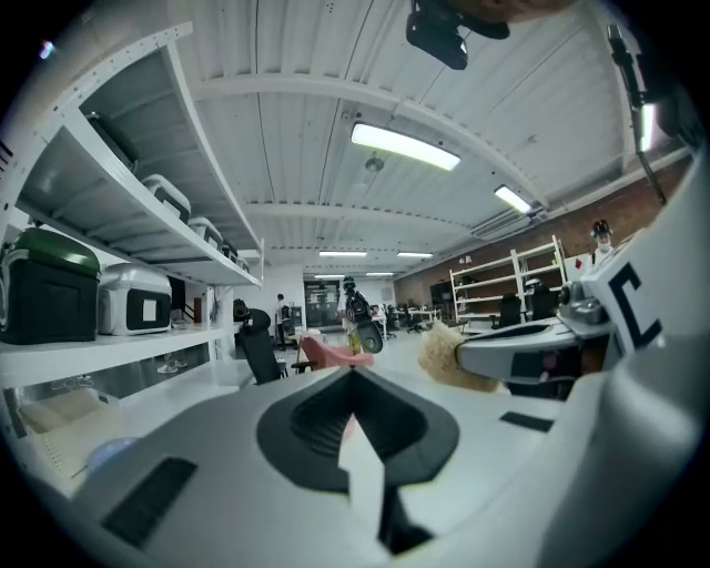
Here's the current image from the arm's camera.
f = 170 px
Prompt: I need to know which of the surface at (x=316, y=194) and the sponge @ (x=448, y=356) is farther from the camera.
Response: surface at (x=316, y=194)

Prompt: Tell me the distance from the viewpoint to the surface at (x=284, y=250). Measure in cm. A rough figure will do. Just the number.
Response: 431

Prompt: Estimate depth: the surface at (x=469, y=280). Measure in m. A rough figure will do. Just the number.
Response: 4.38

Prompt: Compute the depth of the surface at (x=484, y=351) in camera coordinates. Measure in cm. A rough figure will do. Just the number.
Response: 11

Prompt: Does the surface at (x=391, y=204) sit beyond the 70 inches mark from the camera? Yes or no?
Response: yes

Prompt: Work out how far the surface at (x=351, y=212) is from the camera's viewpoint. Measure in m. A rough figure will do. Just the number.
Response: 2.88

